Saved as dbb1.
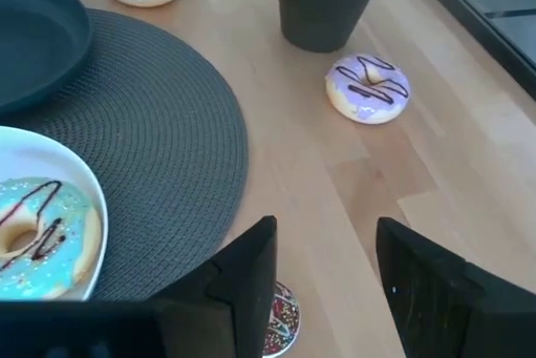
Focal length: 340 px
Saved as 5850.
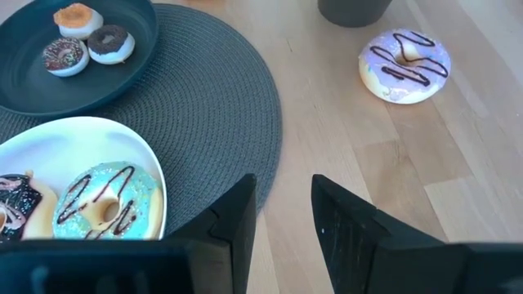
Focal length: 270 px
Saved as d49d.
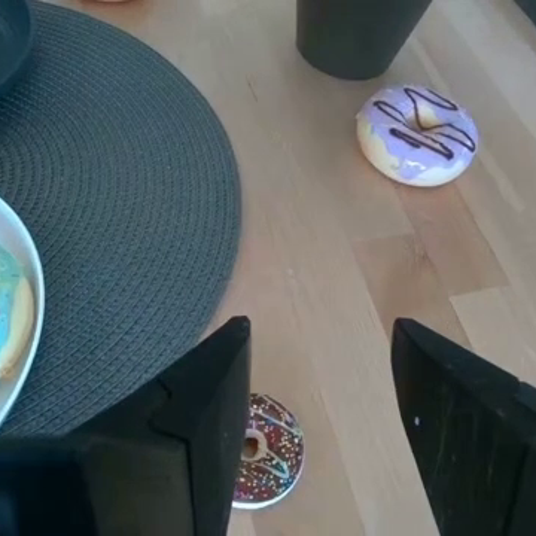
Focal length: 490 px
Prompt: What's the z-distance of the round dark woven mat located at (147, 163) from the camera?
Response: 30.4 cm

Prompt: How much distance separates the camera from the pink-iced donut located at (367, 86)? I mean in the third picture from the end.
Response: 32.2 cm

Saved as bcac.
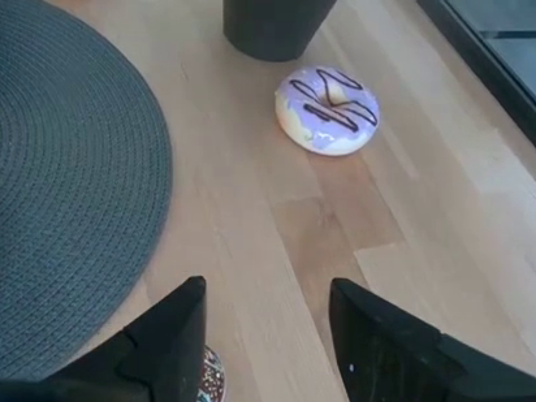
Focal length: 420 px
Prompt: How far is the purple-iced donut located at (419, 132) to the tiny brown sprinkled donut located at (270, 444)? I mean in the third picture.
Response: 22.3 cm

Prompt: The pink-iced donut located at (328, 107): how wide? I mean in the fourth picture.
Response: 8.1 cm

